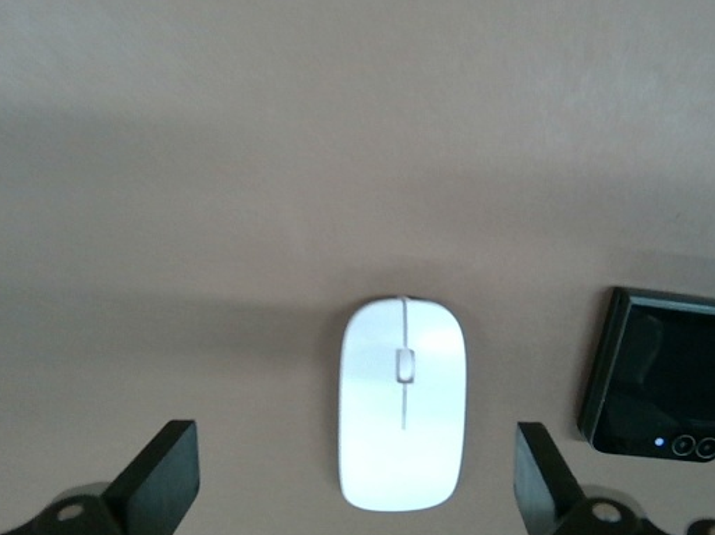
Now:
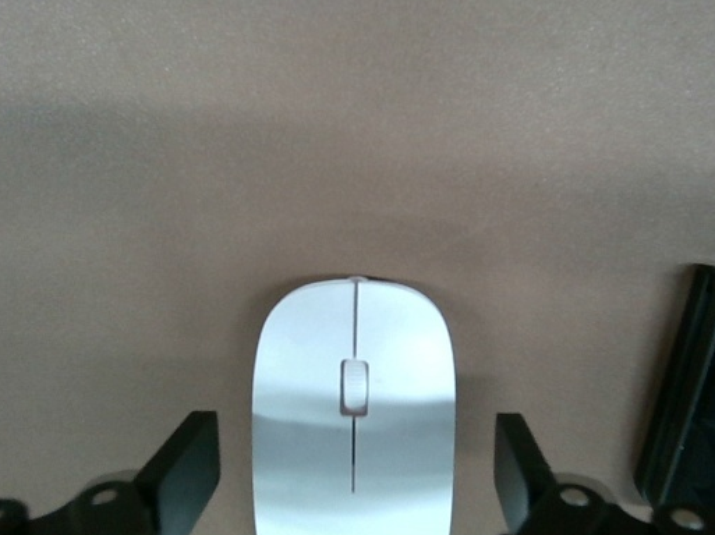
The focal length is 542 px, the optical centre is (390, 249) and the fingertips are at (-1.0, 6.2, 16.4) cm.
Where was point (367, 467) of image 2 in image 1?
[412, 414]
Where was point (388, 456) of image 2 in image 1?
[425, 408]
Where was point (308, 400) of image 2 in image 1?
[376, 374]
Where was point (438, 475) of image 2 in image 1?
[455, 418]
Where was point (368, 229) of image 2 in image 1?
[409, 266]
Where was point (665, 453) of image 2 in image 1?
[594, 406]
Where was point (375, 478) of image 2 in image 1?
[417, 421]
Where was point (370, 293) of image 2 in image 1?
[413, 308]
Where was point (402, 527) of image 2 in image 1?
[433, 451]
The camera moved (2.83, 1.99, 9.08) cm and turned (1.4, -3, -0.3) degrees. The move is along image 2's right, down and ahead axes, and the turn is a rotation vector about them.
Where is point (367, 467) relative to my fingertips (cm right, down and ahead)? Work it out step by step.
Same point in image 1: (412, 414)
Lens distortion: small
Without the rotation = (412, 414) rotated by (-1.4, 3, 0.3) degrees = (440, 429)
Parallax in x = 440 − 367 = 73 px
Pixels from centre = 440 − 390 = 50 px
Depth = (focal length × move right − pixels from centre × move ahead) / parallax = (542 × 2.83 − 50 × 9.08) / 73 = (1533.86 − 454) / 73 = 1079.86 / 73 = 14.8 cm
Right of the camera = (x − centre x) × depth / focal length = (367 − 390) × 14.8 / 542 = -0.6 cm
Down from the camera = (y − centre y) × depth / focal length = (467 − 249) × 14.8 / 542 = 6.0 cm
Offset = (right, down, depth) − fingertips = (-0.6, 6.0, 14.8) − (-1.0, 6.2, 16.4) = (0.4, -0.2, -1.6) cm
Would closing now pinch that exact spot? yes
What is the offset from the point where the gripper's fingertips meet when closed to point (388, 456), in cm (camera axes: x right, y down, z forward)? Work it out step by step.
Same point in image 1: (425, 408)
Lens distortion: small
Without the rotation = (425, 408) rotated by (-1.4, 3, 0.3) degrees = (453, 424)
Parallax in x = 453 − 388 = 65 px
Pixels from centre = 453 − 390 = 63 px
Depth = (focal length × move right − pixels from centre × move ahead) / parallax = (542 × 2.83 − 63 × 9.08) / 65 = (1533.86 − 572.04) / 65 = 961.82 / 65 = 14.8 cm
Right of the camera = (x − centre x) × depth / focal length = (388 − 390) × 14.8 / 542 = -0.1 cm
Down from the camera = (y − centre y) × depth / focal length = (456 − 249) × 14.8 / 542 = 5.7 cm
Offset = (right, down, depth) − fingertips = (-0.1, 5.7, 14.8) − (-1.0, 6.2, 16.4) = (0.9, -0.5, -1.6) cm
Would closing now pinch that exact spot? yes
